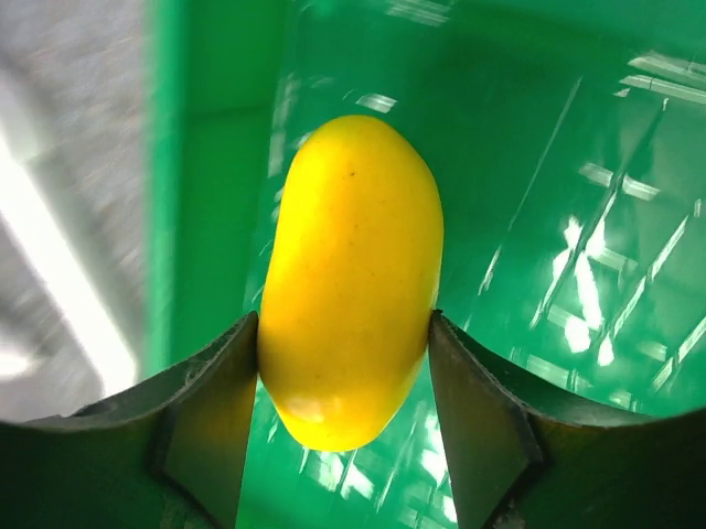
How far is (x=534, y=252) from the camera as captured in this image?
0.562ft

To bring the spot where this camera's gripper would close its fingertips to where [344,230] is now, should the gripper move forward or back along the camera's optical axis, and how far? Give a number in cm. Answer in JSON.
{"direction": "back", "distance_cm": 2.9}

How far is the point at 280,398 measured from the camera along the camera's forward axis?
0.119m

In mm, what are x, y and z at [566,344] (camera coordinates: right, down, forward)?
(91, 33, 181)

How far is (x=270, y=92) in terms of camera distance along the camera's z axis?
17.5 cm

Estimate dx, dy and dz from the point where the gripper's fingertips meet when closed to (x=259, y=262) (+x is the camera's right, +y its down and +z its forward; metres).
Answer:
(-0.043, -0.022, 0.066)

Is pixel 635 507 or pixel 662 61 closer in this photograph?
pixel 635 507

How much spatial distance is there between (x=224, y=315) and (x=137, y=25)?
14.2cm

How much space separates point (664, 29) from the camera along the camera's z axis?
130mm

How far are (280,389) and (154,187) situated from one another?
0.086m

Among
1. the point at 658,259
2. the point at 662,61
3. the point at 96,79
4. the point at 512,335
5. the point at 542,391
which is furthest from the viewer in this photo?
the point at 96,79

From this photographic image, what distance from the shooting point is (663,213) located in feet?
0.492

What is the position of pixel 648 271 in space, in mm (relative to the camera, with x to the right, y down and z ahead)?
(111, 2, 159)

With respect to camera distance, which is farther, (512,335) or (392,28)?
(512,335)

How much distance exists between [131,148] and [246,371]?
0.601ft

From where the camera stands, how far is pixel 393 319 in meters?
0.123

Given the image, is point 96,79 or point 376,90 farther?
point 96,79

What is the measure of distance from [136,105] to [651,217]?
0.766 feet

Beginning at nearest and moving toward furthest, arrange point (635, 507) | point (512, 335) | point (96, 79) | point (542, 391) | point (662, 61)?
point (635, 507) → point (542, 391) → point (662, 61) → point (512, 335) → point (96, 79)

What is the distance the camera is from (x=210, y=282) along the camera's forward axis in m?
0.192

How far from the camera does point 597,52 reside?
0.138 m

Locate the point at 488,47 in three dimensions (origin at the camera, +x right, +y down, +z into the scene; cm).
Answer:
(4.8, -7.6, 14.9)

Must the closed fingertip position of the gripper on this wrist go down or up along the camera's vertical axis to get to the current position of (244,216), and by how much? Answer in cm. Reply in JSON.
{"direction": "up", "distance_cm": 4.3}

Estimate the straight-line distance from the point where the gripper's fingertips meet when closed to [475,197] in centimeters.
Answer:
7.3

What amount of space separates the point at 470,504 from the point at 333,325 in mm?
60

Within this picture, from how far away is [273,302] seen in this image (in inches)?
4.92

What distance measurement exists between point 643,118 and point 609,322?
78 mm
